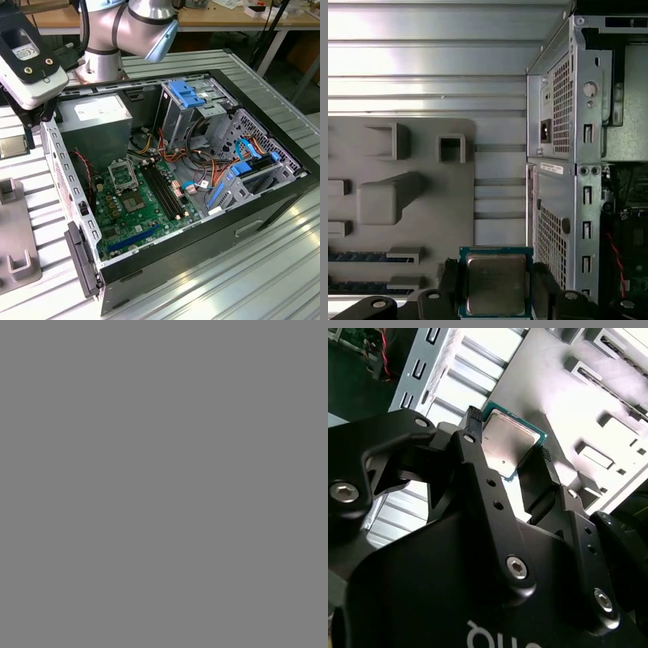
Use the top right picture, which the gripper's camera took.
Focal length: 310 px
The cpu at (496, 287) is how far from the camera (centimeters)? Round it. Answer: About 15 cm
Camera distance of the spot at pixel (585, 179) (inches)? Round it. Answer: About 7 in
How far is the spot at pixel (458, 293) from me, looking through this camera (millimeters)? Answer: About 141 mm
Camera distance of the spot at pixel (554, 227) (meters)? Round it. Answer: About 0.24 m
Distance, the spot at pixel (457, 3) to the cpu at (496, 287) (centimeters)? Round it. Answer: About 31 cm
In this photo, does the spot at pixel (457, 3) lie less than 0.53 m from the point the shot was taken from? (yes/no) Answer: Yes
